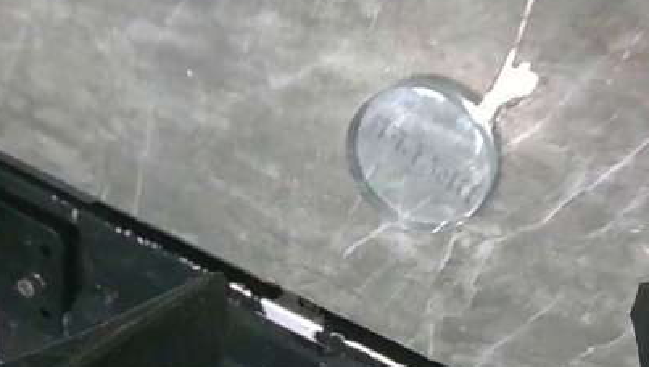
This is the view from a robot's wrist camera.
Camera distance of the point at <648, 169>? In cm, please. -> 22.5 centimeters
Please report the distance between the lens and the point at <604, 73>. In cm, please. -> 22.1 centimeters
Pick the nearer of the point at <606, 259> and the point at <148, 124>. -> The point at <606, 259>
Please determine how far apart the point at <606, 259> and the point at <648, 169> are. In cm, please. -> 3.9 centimeters
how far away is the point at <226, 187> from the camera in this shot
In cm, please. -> 31.7 centimeters
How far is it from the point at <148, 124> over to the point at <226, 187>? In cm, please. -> 4.4 centimeters
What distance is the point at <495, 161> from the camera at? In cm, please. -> 25.1 centimeters
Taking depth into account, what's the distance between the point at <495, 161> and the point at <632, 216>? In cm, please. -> 5.3 centimeters
